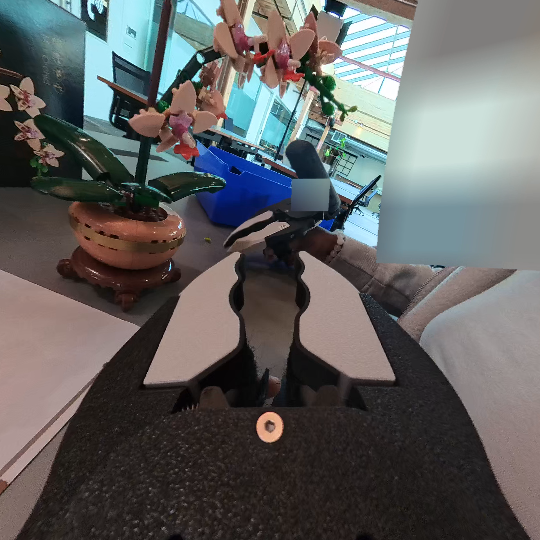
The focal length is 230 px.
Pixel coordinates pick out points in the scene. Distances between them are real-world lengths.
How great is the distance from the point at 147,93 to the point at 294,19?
4.12 metres

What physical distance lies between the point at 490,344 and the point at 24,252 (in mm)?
396

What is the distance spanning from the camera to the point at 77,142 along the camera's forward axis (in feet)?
0.57

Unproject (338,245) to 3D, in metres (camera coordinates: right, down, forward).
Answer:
(0.106, -0.038, 0.350)

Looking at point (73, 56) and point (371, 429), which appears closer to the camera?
point (371, 429)

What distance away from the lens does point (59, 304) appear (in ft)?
0.56

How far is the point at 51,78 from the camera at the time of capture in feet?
0.82

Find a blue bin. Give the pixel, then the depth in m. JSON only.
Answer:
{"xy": [245, 195], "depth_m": 0.401}

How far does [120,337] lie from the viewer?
16.7 centimetres

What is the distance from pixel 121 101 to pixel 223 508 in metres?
3.25

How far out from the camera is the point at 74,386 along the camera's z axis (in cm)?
13.1

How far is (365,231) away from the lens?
15.744 ft

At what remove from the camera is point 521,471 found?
0.421 ft

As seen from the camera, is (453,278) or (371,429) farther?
(453,278)

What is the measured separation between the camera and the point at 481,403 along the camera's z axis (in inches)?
6.38

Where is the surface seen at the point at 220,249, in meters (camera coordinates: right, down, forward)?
(-0.076, -0.031, 0.348)

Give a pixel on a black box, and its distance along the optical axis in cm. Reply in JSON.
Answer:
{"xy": [38, 87], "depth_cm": 24.5}

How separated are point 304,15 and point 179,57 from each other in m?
2.79

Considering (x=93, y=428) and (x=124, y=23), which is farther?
(x=124, y=23)
